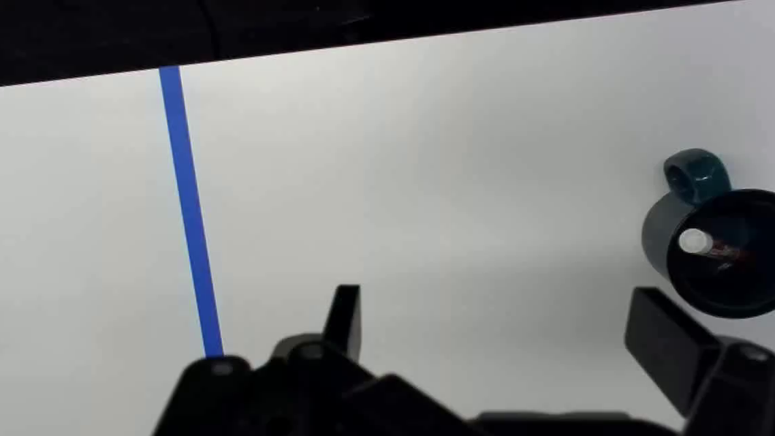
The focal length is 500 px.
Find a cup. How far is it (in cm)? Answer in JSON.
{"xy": [737, 281], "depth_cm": 42.0}
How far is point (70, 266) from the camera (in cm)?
59.9
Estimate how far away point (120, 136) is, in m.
0.549
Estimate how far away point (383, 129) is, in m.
0.498
